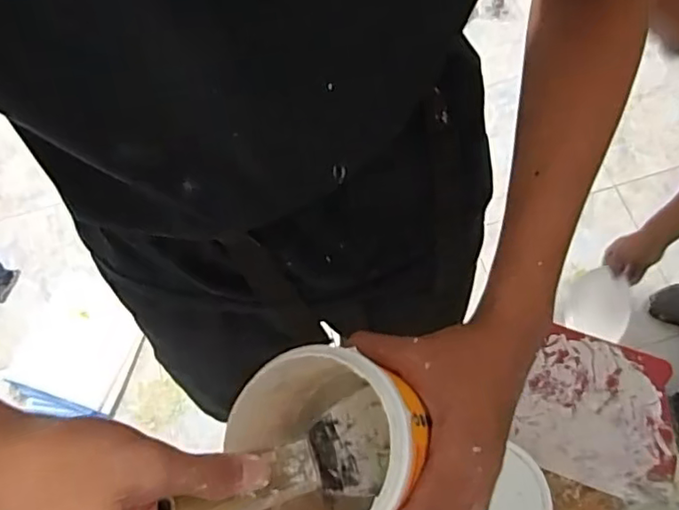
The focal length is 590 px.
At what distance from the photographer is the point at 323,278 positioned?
1.392ft

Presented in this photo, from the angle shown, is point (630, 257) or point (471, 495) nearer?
point (471, 495)

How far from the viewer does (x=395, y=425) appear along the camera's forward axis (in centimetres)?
29.8

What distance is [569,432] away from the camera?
20.67 inches

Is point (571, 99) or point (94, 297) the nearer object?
point (571, 99)

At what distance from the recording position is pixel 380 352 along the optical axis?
14.11 inches

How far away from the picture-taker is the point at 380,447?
0.361 metres

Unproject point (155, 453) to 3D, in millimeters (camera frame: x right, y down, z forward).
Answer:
(-81, 88, 266)

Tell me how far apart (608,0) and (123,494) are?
35.9 centimetres

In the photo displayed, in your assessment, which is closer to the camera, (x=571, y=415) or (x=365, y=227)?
(x=365, y=227)

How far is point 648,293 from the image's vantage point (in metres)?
1.401

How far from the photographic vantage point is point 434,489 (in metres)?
0.312

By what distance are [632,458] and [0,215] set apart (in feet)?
5.273

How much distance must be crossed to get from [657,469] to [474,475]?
0.951 feet

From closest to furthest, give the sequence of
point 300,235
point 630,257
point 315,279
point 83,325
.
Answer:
point 300,235
point 315,279
point 630,257
point 83,325

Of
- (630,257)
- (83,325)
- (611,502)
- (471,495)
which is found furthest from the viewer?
(83,325)

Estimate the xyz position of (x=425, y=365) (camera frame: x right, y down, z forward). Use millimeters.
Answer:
(52, 66, 349)

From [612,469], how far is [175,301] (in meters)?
0.409

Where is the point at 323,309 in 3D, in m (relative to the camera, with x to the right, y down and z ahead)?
(-0.012, 0.043, 0.461)

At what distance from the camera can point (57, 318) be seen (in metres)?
1.441

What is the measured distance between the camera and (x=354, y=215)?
1.248 ft

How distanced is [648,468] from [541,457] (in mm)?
95

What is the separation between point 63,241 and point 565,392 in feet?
4.486
